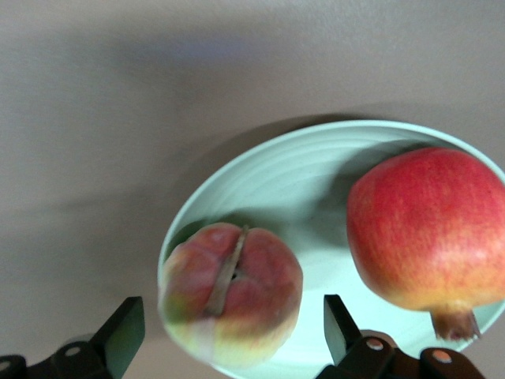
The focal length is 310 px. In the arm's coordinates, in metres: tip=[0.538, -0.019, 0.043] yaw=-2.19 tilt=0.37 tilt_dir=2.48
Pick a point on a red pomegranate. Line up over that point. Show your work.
Red pomegranate: at (430, 229)
Going straight down, the gripper lands at: (234, 301)
Offset right in the picture ~ 0.085 m
Offset up in the picture ~ 0.055 m
Picture right, in the arm's axes = (cos(yaw), sin(yaw)) = (cos(-2.19), sin(-2.19)) = (-0.580, -0.814)
Picture up, in the arm's axes = (-sin(yaw), cos(yaw)) = (0.814, -0.580)
Move = offset right * picture right + offset up * picture up = 0.085 * (-0.580, -0.814) + 0.055 * (0.814, -0.580) = (-0.005, -0.101) m
Goal = tip + move = (0.538, -0.019) + (-0.005, -0.101) = (0.533, -0.120) m
Distance to move = sqrt((-0.005)**2 + (-0.101)**2) = 0.101 m
Lined up before the move (within 0.02 m)? 0.101 >= 0.02, so no
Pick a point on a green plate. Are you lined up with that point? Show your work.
Green plate: at (284, 181)
Going straight down, the gripper lands at: (234, 301)
Offset right in the picture ~ 0.028 m
Offset up in the picture ~ 0.050 m
Picture right, in the arm's axes = (cos(yaw), sin(yaw)) = (cos(-2.19), sin(-2.19)) = (-0.580, -0.814)
Picture up, in the arm's axes = (-sin(yaw), cos(yaw)) = (0.814, -0.580)
Move = offset right * picture right + offset up * picture up = 0.028 * (-0.580, -0.814) + 0.050 * (0.814, -0.580) = (0.024, -0.052) m
Goal = tip + move = (0.538, -0.019) + (0.024, -0.052) = (0.562, -0.071) m
Distance to move = sqrt(0.024**2 + (-0.052)**2) = 0.057 m
Lined up (within 0.02 m)? 0.057 >= 0.02, so no
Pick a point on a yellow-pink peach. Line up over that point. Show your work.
Yellow-pink peach: at (230, 293)
Going straight down, the gripper lands at: (234, 301)
Offset right in the picture ~ 0.000 m
Offset up in the picture ~ 0.019 m
Picture right, in the arm's axes = (cos(yaw), sin(yaw)) = (cos(-2.19), sin(-2.19)) = (-0.580, -0.814)
Picture up, in the arm's axes = (-sin(yaw), cos(yaw)) = (0.814, -0.580)
Move = offset right * picture right + offset up * picture up = 0.000 * (-0.580, -0.814) + 0.019 * (0.814, -0.580) = (0.015, -0.011) m
Goal = tip + move = (0.538, -0.019) + (0.015, -0.011) = (0.553, -0.030) m
Distance to move = sqrt(0.015**2 + (-0.011)**2) = 0.019 m
Lined up before the move (within 0.02 m)? 0.019 < 0.02, so yes
